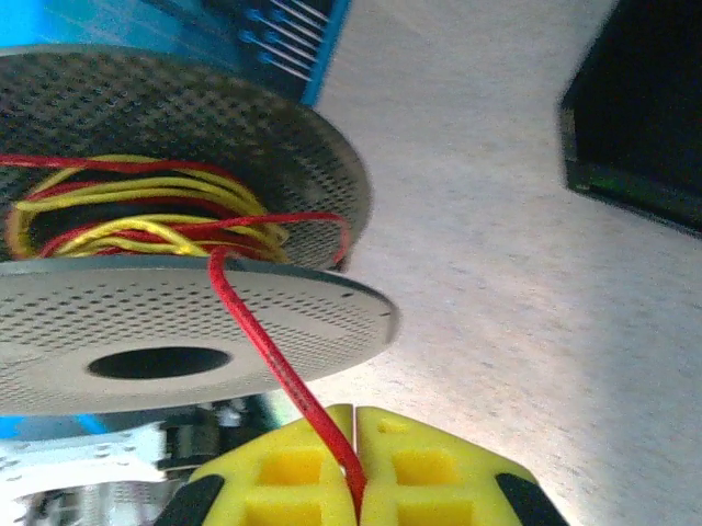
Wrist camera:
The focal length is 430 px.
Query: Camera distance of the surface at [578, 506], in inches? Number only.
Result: 10.9
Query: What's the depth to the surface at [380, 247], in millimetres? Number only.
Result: 511
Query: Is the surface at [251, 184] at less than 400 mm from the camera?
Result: Yes
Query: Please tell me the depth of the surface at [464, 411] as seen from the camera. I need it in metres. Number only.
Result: 0.365
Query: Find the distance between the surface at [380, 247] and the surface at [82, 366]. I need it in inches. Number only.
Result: 15.1
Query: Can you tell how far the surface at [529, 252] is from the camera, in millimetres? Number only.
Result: 346
